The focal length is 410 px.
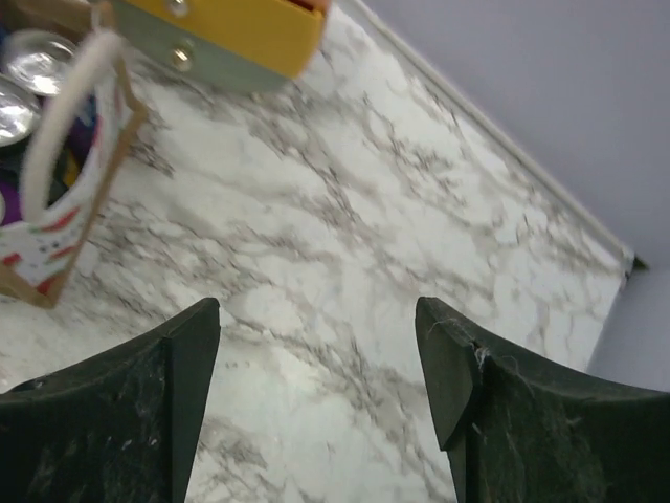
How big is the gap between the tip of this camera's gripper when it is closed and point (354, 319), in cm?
32.0

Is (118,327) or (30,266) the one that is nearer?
(30,266)

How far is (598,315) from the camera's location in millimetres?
578

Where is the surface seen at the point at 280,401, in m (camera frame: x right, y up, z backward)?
(-0.058, -0.151, -0.419)

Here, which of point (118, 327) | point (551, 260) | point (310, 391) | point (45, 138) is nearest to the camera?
point (45, 138)

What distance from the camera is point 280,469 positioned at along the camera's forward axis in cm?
40.5

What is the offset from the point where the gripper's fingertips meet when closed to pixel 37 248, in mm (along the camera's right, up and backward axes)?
(-207, 21, -142)

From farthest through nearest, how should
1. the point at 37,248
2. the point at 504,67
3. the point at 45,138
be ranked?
the point at 504,67 → the point at 37,248 → the point at 45,138

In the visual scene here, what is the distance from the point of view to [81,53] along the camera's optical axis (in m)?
0.187

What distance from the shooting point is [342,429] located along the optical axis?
433mm

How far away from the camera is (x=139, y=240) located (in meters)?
0.410

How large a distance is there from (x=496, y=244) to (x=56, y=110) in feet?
1.643

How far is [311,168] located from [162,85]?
0.186m

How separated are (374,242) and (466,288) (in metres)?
0.134

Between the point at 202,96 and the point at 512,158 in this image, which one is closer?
the point at 202,96

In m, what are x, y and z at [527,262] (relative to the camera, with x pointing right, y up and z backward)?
(0.258, -0.012, -0.557)

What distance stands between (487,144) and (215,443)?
0.507m

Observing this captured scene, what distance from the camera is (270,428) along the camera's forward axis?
0.411m

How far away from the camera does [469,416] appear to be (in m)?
0.094

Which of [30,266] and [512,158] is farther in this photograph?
[512,158]

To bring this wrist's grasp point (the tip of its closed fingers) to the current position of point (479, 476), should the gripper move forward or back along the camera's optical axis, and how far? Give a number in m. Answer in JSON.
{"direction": "back", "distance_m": 0.060}

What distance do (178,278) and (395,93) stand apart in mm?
361

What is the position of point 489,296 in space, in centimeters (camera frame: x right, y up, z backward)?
(19.5, -5.4, -52.6)

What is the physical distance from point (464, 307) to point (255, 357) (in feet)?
0.853

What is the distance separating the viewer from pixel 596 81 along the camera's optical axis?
477 millimetres

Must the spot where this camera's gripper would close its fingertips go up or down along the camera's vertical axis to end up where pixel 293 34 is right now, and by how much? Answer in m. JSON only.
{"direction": "up", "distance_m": 0.199}

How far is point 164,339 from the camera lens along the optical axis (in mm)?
102
